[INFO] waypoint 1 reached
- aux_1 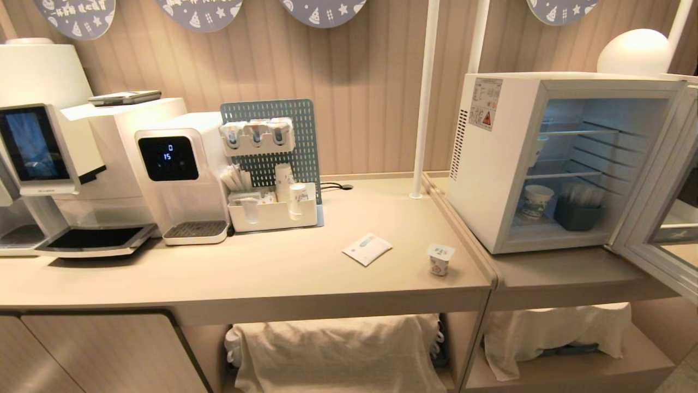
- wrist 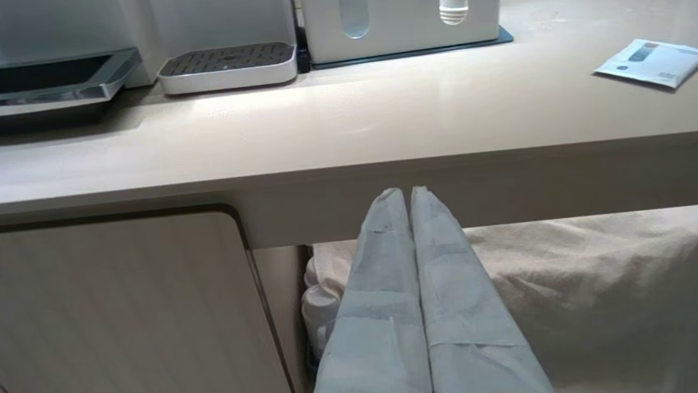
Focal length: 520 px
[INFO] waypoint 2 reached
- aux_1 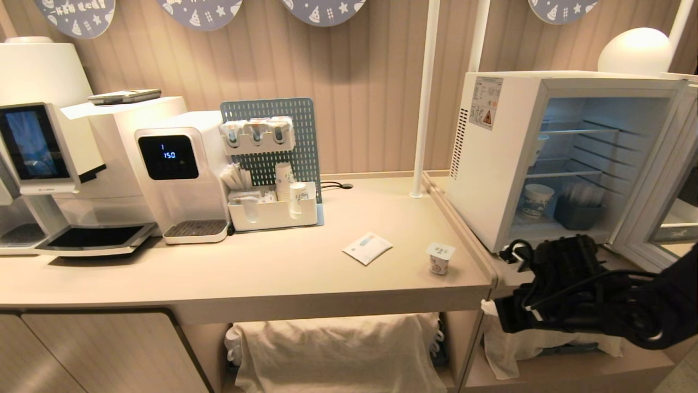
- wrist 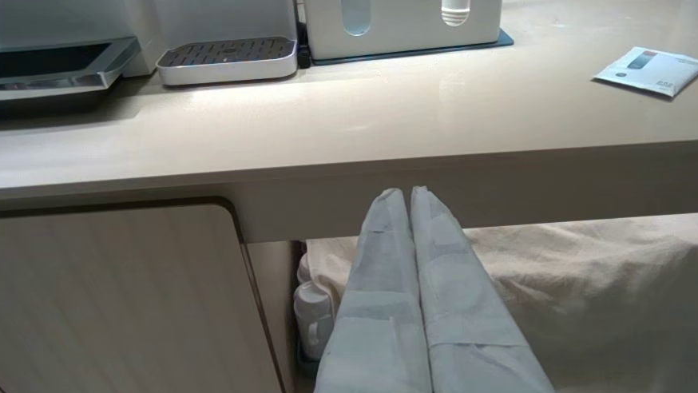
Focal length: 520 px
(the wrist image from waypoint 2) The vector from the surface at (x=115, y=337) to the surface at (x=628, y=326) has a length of 78 cm.
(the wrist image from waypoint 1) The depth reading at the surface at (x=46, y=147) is 65 cm.
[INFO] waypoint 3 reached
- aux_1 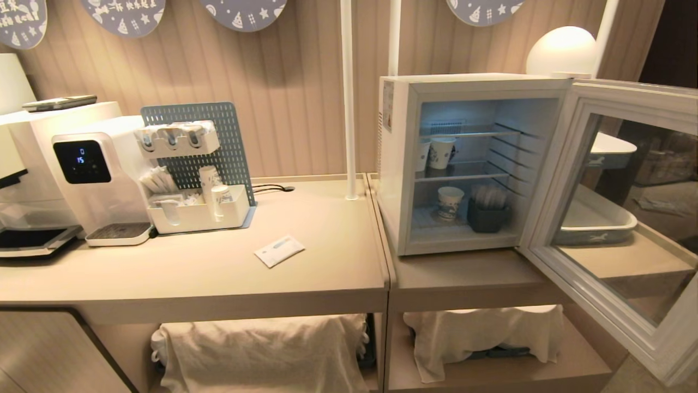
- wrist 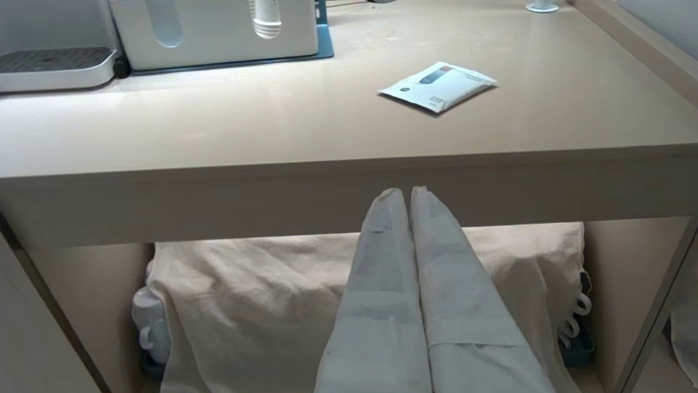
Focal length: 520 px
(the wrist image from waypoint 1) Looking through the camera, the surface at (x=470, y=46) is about 77 cm away.
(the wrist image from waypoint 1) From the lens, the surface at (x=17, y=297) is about 64 cm away.
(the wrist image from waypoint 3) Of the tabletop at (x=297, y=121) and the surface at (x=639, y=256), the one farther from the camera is the surface at (x=639, y=256).
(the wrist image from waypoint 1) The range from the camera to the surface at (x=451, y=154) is 54 cm.
